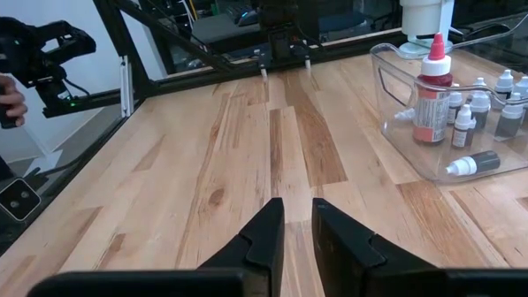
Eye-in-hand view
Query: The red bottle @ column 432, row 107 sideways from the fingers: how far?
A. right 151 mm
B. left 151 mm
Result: A. right 151 mm
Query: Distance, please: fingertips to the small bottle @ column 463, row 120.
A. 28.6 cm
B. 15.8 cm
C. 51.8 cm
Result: A. 28.6 cm
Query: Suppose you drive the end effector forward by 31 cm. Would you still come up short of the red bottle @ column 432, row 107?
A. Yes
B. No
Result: B. No
